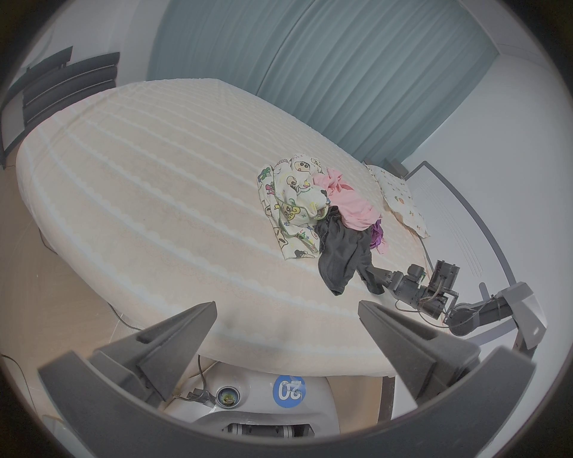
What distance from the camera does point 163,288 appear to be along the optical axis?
0.165 meters

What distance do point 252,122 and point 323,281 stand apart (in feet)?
2.310

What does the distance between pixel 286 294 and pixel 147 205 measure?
28.4 cm

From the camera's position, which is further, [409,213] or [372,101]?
[372,101]

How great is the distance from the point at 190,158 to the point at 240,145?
0.593ft

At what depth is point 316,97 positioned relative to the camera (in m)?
1.180

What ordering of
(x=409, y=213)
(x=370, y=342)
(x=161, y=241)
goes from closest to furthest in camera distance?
1. (x=161, y=241)
2. (x=370, y=342)
3. (x=409, y=213)

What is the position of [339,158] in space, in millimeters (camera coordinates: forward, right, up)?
(944, 356, 469)

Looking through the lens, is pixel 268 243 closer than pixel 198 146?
Yes

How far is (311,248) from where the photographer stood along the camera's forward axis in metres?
0.336

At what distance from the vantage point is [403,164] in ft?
4.515

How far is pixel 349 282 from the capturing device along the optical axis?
34.3 centimetres

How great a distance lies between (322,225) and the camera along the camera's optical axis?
1.182 ft

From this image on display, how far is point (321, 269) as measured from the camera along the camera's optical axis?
31.7 cm

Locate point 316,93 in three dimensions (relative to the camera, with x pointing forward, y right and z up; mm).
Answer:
(1156, 292, 1276)

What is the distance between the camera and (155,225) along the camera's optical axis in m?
0.199

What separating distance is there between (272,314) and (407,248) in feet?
2.704

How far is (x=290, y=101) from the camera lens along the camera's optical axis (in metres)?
1.254

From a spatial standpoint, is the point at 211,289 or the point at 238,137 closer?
the point at 211,289

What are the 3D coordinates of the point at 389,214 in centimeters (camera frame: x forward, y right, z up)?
(79.8, 60.0, 8.4)

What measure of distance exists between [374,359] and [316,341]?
17.9cm

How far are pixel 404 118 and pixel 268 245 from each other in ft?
6.114

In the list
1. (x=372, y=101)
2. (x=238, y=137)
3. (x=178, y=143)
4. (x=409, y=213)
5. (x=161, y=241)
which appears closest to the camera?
(x=161, y=241)
